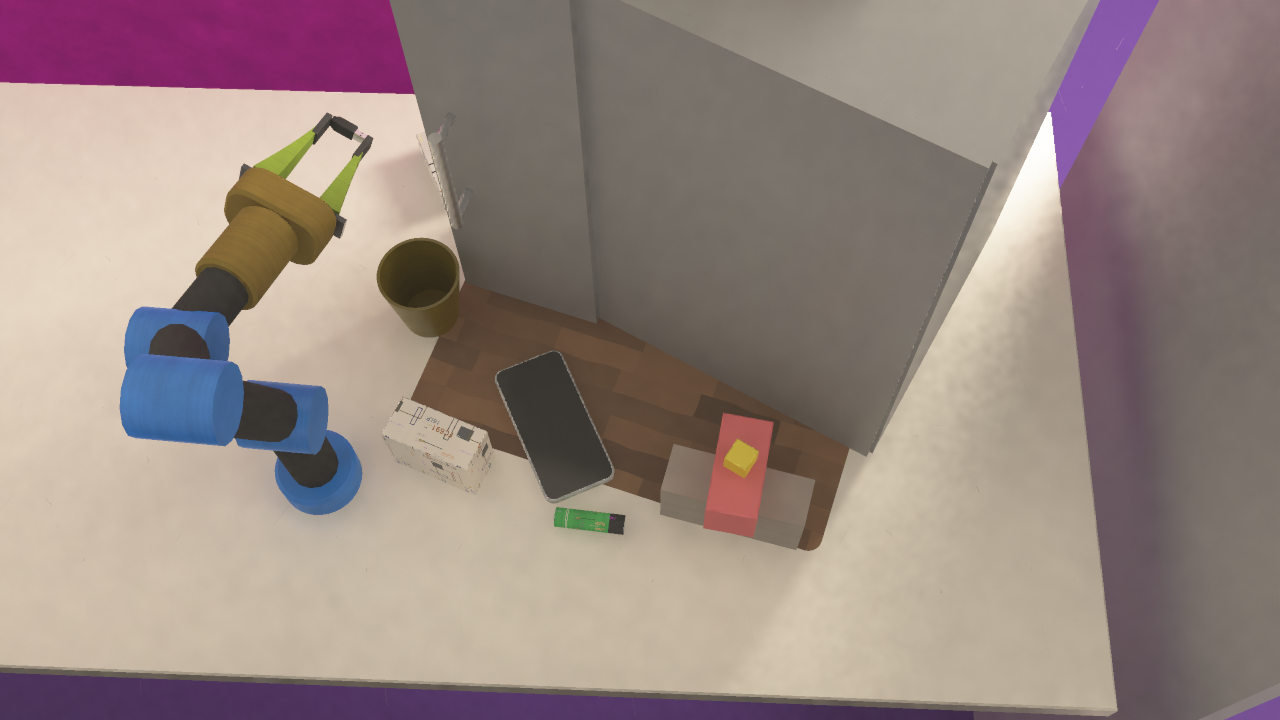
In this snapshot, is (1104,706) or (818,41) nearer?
(818,41)

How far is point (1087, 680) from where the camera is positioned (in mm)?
1153

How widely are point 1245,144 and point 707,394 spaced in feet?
1.705

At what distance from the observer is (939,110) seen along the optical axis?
812mm

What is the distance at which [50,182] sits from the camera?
138.1 cm

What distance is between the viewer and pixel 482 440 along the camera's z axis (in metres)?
1.180

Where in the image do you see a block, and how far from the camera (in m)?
(740, 458), 1.089 m

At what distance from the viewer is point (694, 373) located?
4.204 ft

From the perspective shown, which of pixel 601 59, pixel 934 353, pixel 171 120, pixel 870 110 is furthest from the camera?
pixel 171 120

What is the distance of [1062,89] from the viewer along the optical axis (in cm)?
237.4

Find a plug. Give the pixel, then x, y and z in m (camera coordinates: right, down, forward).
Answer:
[347,129], at (-0.273, -0.215, 1.218)

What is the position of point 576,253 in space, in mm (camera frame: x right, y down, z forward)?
(-58, -97, 1183)

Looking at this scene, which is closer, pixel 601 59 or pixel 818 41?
pixel 818 41

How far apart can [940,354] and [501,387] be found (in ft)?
1.422

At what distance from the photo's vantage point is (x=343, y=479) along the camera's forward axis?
3.940ft

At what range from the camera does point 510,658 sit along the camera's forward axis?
1.165 metres

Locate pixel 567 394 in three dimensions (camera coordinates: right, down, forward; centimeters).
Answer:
(-7.0, 3.3, 126.4)

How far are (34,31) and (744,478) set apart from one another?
1320 millimetres

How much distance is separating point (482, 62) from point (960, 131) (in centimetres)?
36.1
